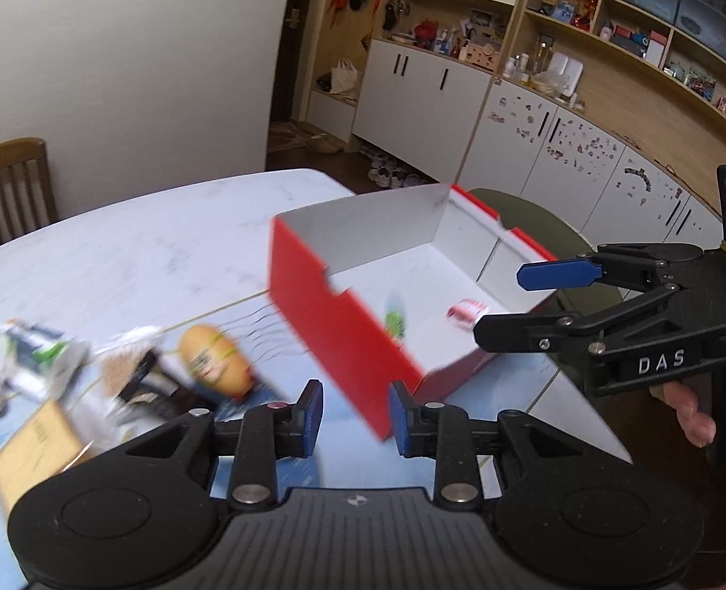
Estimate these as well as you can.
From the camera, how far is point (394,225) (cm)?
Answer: 45.3 cm
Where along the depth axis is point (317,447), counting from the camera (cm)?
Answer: 27.8 cm
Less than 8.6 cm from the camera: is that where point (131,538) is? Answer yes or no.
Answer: yes
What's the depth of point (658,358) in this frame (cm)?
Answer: 9.5 cm
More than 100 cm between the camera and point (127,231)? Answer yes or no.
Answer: no
